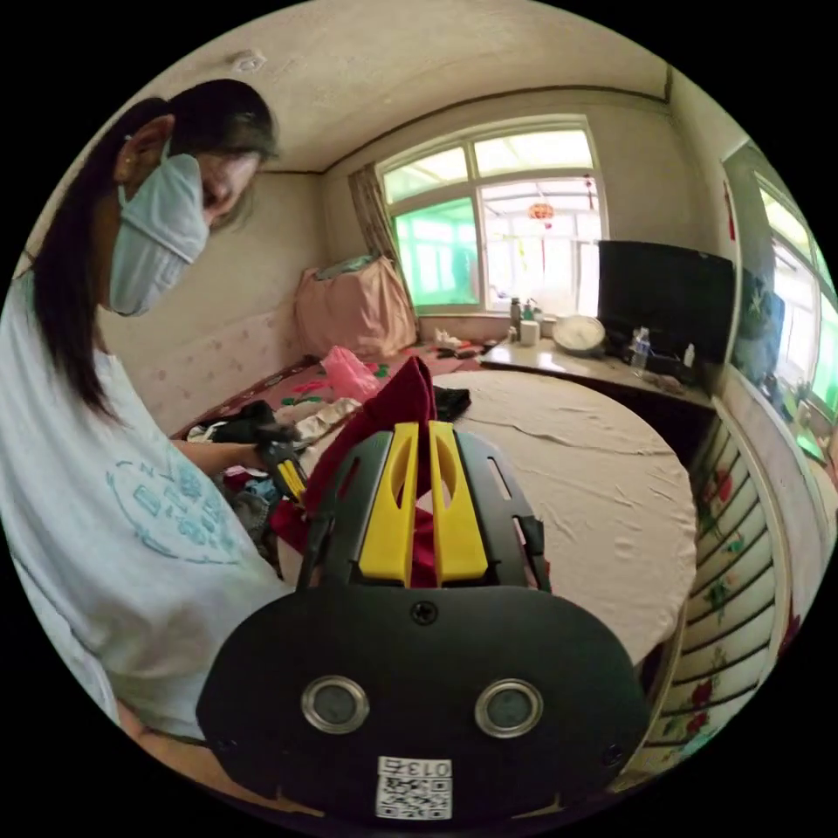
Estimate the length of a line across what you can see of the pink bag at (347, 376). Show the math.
Physical size ≈ 21.0 cm
Edge pixels: (332, 392), (361, 363)
Size in the image = √((361 - 332)² + (392 - 363)²) = 41 px
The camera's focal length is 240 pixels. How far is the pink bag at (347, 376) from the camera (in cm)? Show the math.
Depth = focal length · physical size / size in the image = 240 · 21.0 / 41 = 122.9 cm
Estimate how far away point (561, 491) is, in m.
0.503
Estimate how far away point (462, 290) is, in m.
1.814
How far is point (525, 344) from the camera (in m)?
1.377
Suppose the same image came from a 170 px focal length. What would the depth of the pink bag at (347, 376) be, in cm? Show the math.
Depth = focal length · physical size / size in the image = 170 · 21.0 / 41 = 87.1 cm
